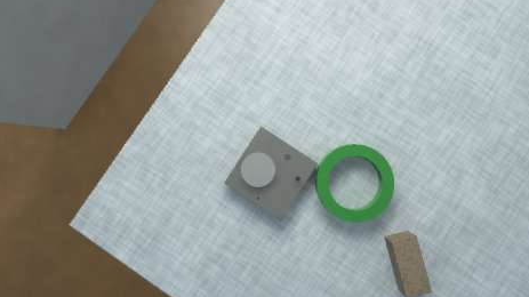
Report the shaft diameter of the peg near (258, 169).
48 millimeters

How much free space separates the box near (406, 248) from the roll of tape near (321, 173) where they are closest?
34 millimeters

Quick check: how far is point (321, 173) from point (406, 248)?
150 millimeters

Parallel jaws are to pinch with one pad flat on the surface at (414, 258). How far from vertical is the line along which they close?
0 deg

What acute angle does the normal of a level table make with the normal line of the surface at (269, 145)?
0 deg

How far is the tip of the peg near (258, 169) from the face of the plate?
7 millimeters

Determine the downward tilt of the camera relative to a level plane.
89 deg

